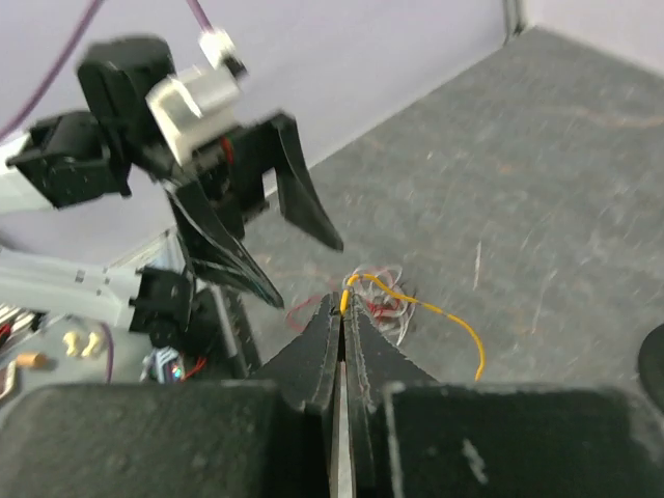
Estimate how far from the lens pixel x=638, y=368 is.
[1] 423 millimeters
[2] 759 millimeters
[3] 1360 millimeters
[1]
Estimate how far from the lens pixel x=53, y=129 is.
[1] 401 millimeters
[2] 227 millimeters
[1]
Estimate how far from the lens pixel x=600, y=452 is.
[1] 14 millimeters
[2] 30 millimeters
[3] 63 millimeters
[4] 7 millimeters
[2]
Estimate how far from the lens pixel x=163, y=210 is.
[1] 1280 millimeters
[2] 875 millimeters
[2]
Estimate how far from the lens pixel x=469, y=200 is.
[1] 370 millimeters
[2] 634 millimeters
[2]
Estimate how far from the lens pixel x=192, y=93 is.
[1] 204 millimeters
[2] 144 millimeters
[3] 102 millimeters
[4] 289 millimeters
[4]
